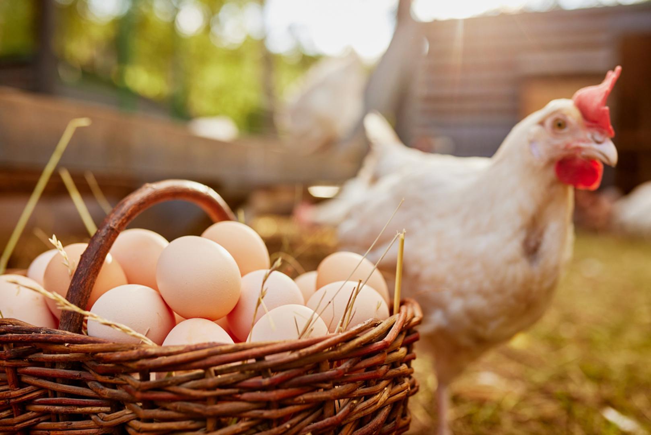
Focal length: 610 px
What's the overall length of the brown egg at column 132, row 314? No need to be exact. 2 inches
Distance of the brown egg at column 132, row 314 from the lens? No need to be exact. 16 inches
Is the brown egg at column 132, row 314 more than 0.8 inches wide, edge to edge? yes
